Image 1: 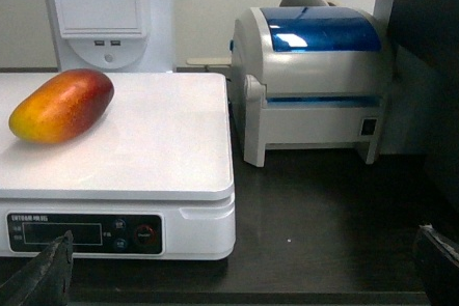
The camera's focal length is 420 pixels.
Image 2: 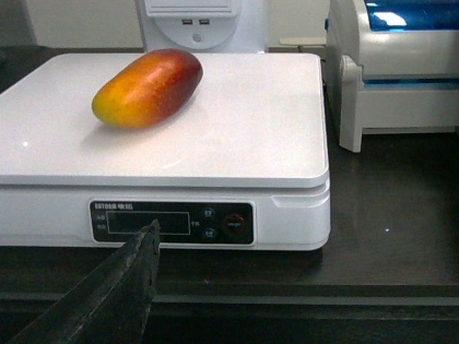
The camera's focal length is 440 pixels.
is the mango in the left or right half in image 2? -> left
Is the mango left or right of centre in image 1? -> left
